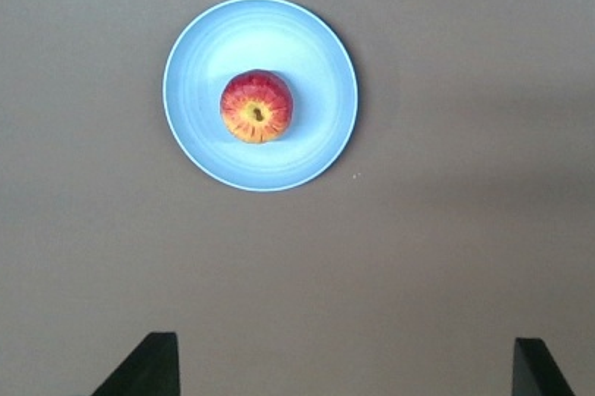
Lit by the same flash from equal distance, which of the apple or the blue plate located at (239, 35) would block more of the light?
The blue plate
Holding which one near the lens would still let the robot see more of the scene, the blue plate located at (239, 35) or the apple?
The apple
